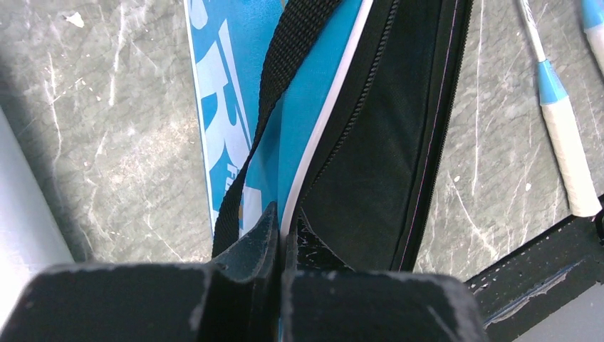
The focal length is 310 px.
Q1. From this vantage point, how far off is point (74,98)?
(a) 10 inches (b) 6 inches
A1. a

Q2. From this vantage point, how far off is point (59,216)?
(a) 18 inches (b) 11 inches
A2. b

Q3. From this vantage point, how far off is point (523,143)?
(a) 14 inches (b) 30 inches
A3. a

Q4. From this vantage point, how far off is point (88,105)?
(a) 5 inches (b) 10 inches (c) 21 inches (d) 42 inches
A4. b

